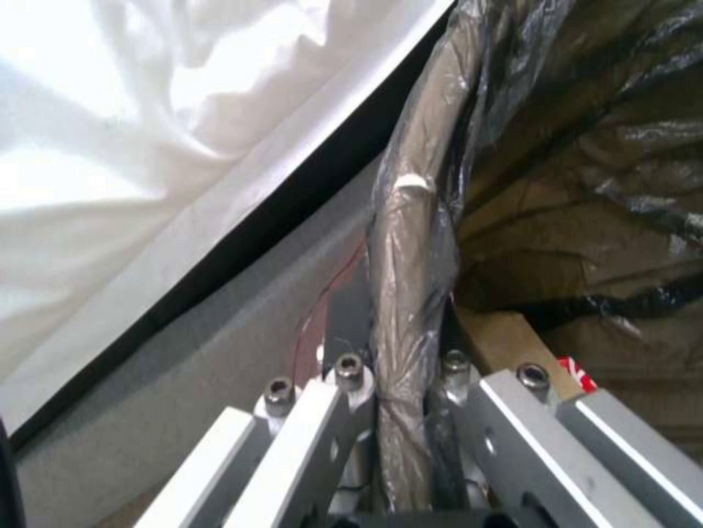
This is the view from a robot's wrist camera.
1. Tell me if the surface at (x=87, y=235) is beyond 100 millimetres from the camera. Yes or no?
yes
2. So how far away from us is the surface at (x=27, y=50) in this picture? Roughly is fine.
198 millimetres
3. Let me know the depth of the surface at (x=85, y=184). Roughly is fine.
245 millimetres
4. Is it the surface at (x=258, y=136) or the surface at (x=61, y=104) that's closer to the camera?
the surface at (x=61, y=104)
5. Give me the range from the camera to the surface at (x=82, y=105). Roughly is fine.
227 millimetres
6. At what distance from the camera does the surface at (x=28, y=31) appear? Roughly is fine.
192 millimetres
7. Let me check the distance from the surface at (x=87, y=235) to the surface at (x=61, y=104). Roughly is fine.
72 millimetres
